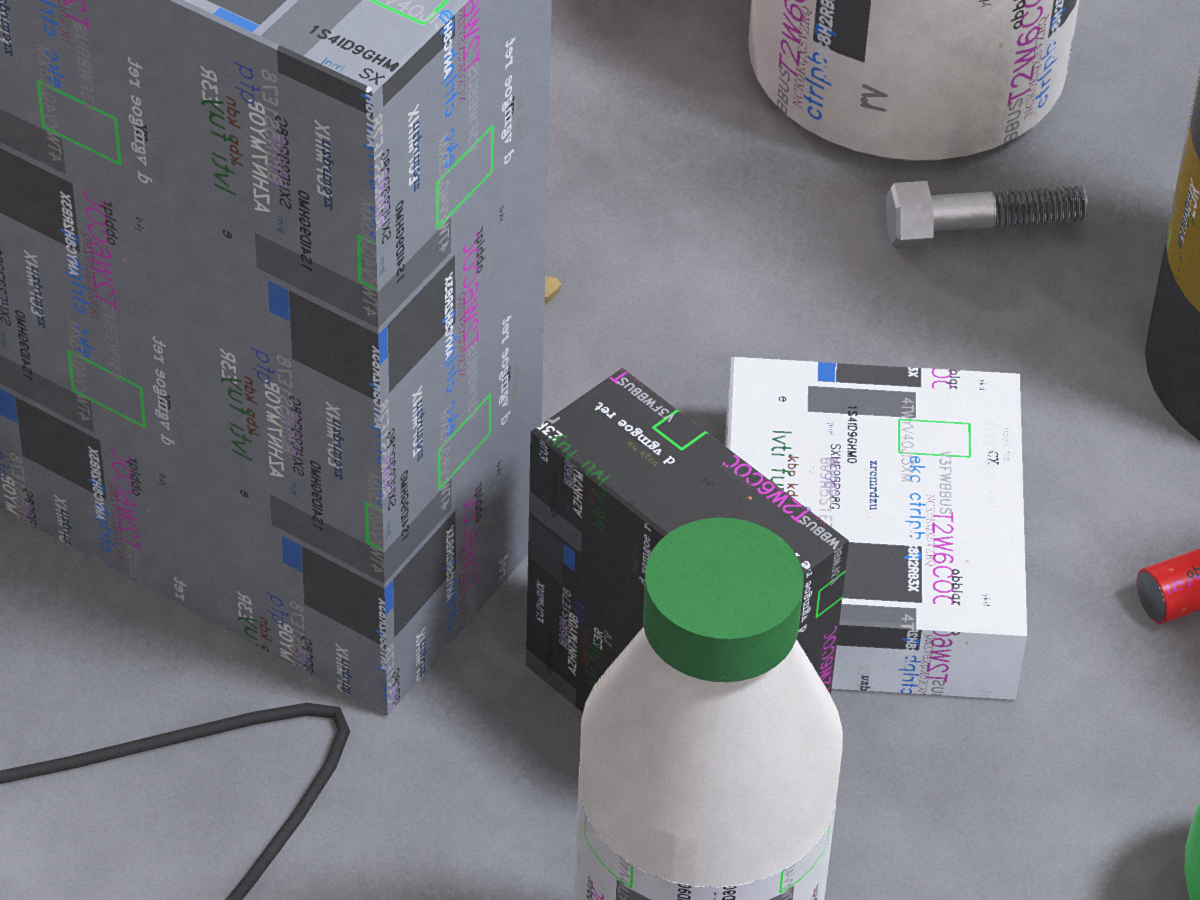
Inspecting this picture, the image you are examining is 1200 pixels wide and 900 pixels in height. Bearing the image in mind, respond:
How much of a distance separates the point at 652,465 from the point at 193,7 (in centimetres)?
15.1

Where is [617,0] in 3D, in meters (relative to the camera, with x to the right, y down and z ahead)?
(0.005, -0.127, 1.053)

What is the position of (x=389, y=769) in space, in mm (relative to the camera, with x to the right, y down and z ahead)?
(-49, 75, 868)

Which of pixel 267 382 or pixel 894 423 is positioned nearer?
pixel 267 382

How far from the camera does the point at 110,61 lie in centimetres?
77.3

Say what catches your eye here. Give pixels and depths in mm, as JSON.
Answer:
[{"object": "bottle", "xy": [710, 734], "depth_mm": 712}, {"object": "bolt", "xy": [974, 210], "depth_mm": 983}]

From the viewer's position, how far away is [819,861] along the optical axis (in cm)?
75.0

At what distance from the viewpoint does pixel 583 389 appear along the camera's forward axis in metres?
0.951

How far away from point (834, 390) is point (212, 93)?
217mm

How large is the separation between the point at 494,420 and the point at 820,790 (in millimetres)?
162

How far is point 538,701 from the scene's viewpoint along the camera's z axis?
0.883 meters

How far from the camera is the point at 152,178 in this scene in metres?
0.791

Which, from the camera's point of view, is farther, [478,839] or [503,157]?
[478,839]

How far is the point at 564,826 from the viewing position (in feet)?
2.818

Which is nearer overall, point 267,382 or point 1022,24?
point 267,382

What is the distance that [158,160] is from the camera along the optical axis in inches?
30.94

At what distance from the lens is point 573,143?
3.322ft

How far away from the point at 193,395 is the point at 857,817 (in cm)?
18.2
